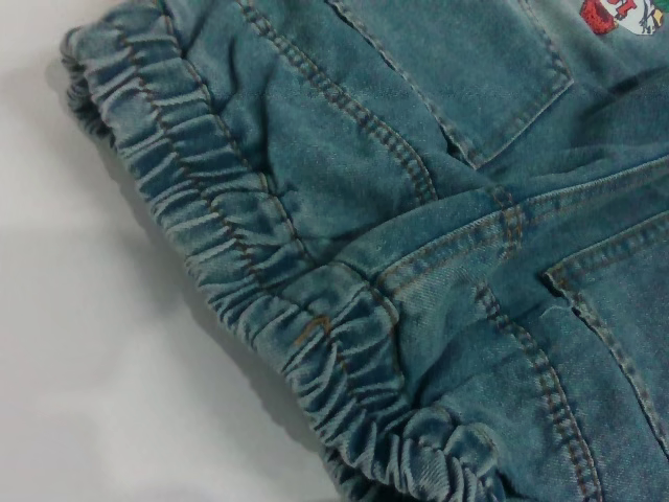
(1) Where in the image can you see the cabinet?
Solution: I can't find the cabinet in this picture.
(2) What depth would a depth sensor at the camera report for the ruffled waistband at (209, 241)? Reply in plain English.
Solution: The z-distance from the camera to the ruffled waistband at (209, 241) is 25.5 centimetres.
